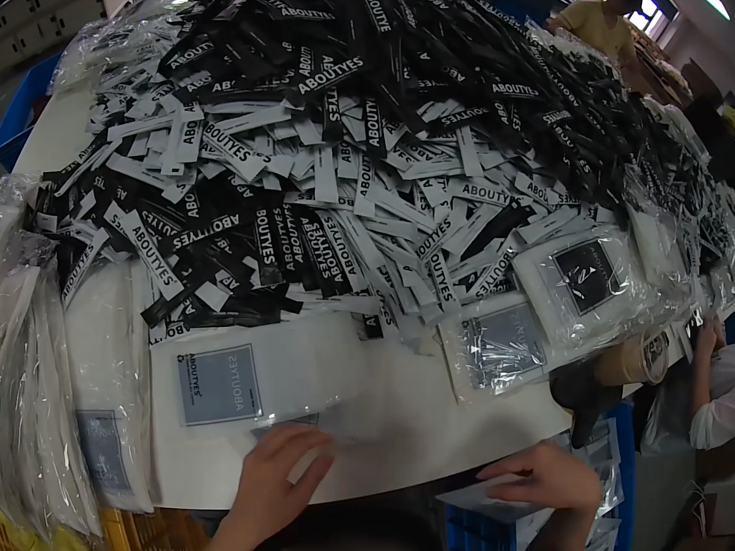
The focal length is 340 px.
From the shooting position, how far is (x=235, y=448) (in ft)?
1.054

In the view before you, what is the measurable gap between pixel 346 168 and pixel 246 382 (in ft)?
0.927

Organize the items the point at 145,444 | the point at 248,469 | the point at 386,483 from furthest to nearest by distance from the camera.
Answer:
the point at 386,483, the point at 145,444, the point at 248,469

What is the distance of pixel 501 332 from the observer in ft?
1.302

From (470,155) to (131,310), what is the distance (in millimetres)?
462

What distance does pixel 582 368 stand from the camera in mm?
425

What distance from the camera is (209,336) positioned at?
0.365 metres

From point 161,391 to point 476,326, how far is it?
396 mm

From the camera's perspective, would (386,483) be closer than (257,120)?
No

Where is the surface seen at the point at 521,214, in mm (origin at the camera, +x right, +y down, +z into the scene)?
(208, -82, 413)

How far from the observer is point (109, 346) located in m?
0.285

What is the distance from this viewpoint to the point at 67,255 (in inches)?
12.94

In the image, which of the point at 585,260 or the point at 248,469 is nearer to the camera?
the point at 248,469

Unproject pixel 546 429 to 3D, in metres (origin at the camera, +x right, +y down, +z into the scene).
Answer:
(0.327, 0.268, 0.490)

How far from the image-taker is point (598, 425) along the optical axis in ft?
1.920

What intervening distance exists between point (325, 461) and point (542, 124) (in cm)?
47.6

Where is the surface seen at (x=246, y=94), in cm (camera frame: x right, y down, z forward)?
(-12.5, -19.5, 30.3)

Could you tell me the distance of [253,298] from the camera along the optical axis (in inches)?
15.20

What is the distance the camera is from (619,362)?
0.413 m

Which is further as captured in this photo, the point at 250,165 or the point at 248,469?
the point at 250,165

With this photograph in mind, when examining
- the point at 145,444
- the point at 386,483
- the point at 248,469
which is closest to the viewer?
the point at 248,469

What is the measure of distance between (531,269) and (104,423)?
54.2 centimetres

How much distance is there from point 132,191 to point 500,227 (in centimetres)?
48.3
